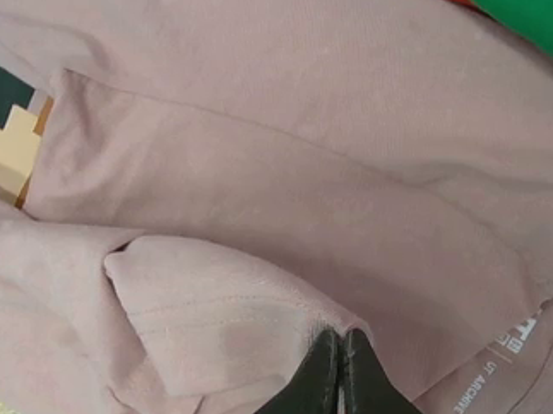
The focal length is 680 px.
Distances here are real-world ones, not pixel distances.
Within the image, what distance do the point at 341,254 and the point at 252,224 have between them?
4.0 cm

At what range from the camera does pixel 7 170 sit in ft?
1.05

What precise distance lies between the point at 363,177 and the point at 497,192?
5.6 centimetres

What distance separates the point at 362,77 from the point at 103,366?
15.0 cm

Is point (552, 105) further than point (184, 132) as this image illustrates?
No

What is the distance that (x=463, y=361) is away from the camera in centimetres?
26.1

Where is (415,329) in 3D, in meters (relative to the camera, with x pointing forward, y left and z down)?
(0.266, -0.056, 0.050)

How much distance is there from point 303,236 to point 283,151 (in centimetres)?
3.7

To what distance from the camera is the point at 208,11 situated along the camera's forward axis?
0.29 m

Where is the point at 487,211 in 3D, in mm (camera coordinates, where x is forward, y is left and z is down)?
(248, -80, 2)

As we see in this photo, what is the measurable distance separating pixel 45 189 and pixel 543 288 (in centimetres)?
20.8

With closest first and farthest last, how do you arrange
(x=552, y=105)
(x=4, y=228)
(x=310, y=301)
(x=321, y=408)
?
(x=321, y=408) < (x=310, y=301) < (x=552, y=105) < (x=4, y=228)

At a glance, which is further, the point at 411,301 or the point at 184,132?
the point at 184,132

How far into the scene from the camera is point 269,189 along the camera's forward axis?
286 mm

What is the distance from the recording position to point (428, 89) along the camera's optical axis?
0.25m

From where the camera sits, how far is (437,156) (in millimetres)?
251

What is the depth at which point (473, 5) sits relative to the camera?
0.23 m

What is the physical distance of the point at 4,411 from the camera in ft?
1.07

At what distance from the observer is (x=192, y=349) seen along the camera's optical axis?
197 mm

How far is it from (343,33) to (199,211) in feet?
0.31

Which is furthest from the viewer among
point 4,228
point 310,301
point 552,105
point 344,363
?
point 4,228

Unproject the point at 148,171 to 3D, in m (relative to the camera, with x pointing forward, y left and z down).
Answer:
(0.293, 0.053, -0.014)

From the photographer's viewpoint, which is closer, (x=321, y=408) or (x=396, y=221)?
(x=321, y=408)
